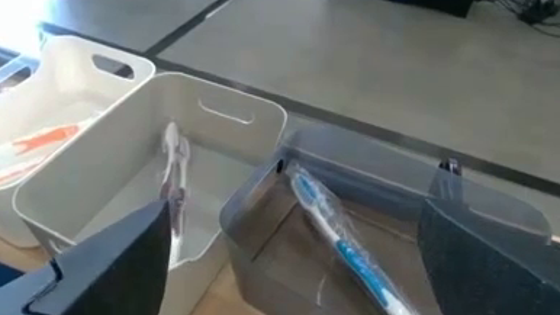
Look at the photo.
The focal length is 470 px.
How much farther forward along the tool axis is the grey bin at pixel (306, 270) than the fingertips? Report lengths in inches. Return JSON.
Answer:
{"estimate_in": 9}
